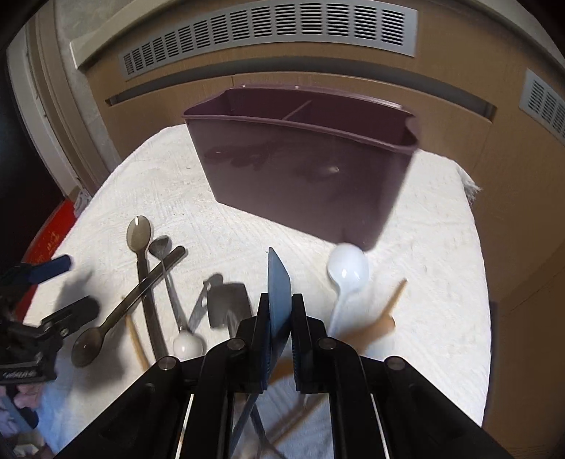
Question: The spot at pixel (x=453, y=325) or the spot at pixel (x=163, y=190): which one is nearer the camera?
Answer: The spot at pixel (x=453, y=325)

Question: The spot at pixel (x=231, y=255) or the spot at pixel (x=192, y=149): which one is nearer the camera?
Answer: The spot at pixel (x=231, y=255)

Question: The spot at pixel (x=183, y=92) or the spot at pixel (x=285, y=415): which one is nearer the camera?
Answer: The spot at pixel (x=285, y=415)

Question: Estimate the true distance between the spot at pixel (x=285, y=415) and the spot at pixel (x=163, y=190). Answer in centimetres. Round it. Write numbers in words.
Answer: Twenty-eight centimetres

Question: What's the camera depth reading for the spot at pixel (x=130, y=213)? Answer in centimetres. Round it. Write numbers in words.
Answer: Twenty-four centimetres

